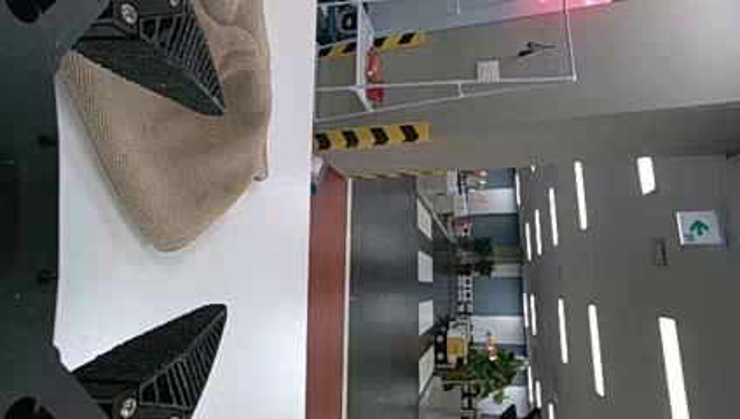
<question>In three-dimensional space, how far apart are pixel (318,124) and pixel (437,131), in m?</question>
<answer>0.78</answer>
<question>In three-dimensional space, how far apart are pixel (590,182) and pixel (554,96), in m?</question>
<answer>4.28</answer>
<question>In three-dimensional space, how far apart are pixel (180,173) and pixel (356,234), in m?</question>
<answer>3.16</answer>
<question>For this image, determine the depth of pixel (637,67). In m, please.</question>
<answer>2.02</answer>
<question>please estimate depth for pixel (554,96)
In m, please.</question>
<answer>2.11</answer>
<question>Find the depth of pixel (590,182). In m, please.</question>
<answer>5.73</answer>
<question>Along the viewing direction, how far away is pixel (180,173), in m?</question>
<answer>0.35</answer>
